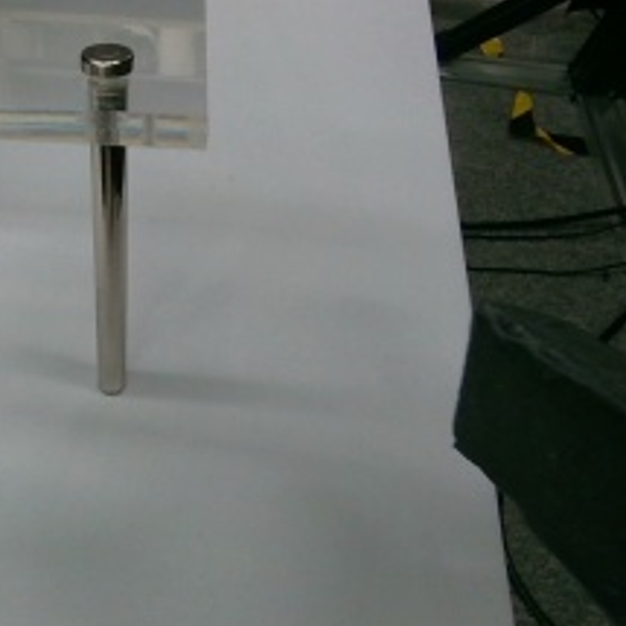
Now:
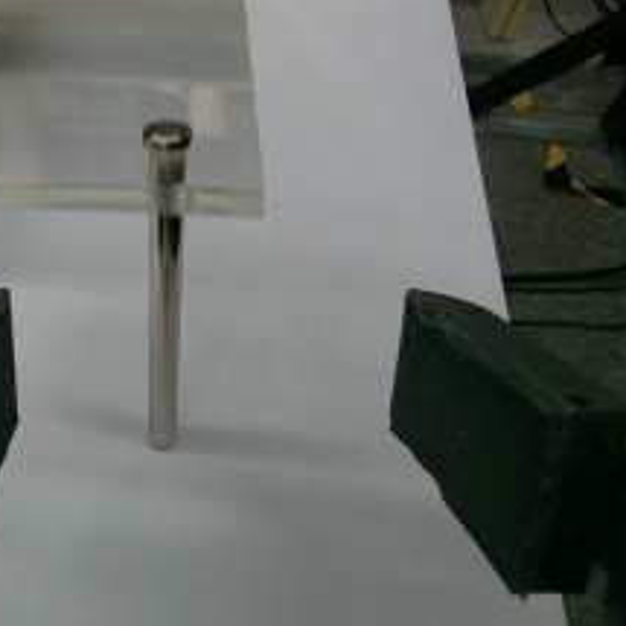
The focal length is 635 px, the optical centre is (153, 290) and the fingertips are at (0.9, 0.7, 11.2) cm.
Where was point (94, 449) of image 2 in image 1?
[42, 396]
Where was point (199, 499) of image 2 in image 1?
[153, 450]
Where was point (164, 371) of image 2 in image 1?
[111, 314]
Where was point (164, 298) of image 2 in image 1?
[109, 239]
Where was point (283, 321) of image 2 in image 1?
[240, 263]
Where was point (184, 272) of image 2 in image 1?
[136, 212]
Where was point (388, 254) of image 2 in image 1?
[349, 198]
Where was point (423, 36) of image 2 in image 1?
out of view
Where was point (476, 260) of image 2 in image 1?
[437, 206]
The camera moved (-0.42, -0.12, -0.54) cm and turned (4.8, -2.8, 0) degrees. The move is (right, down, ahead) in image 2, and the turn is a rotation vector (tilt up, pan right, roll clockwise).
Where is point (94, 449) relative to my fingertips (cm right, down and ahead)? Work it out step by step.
In image 1: (42, 396)
Lens distortion: small
Without the rotation = (42, 396) rotated by (-4.8, 2.8, 0) degrees = (72, 451)
Parallax in x = 72 - 94 = -22 px
Pixels from centre = 72 - 153 = -81 px
Depth = (focal length * move right - pixels from centre * move ahead) / parallax = (635 * (-0.42) - (-81) * (-0.54)) / (-22) = (-266.7 - 43.74) / (-22) = -310.44 / (-22) = 14.1 cm
Right of the camera = (x - centre x) * depth / focal length = (94 - 153) * 14.1 / 635 = -1.3 cm
Down from the camera = (y - centre y) * depth / focal length = (449 - 290) * 14.1 / 635 = 3.5 cm
Offset = (right, down, depth) - fingertips = (-1.3, 3.5, 14.1) - (0.9, 0.7, 11.2) = (-2.2, 2.8, 2.9) cm
Would the fingertips close on that exact spot? no
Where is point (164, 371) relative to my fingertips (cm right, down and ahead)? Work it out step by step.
In image 1: (111, 314)
Lens distortion: small
Without the rotation = (111, 314) rotated by (-4.8, 2.8, 0) degrees = (142, 367)
Parallax in x = 142 - 164 = -22 px
Pixels from centre = 142 - 153 = -11 px
Depth = (focal length * move right - pixels from centre * move ahead) / parallax = (635 * (-0.42) - (-11) * (-0.54)) / (-22) = (-266.7 - 5.94) / (-22) = -272.64 / (-22) = 12.4 cm
Right of the camera = (x - centre x) * depth / focal length = (164 - 153) * 12.4 / 635 = 0.2 cm
Down from the camera = (y - centre y) * depth / focal length = (371 - 290) * 12.4 / 635 = 1.6 cm
Offset = (right, down, depth) - fingertips = (0.2, 1.6, 12.4) - (0.9, 0.7, 11.2) = (-0.7, 0.9, 1.2) cm
Would the fingertips close on that exact spot? maybe
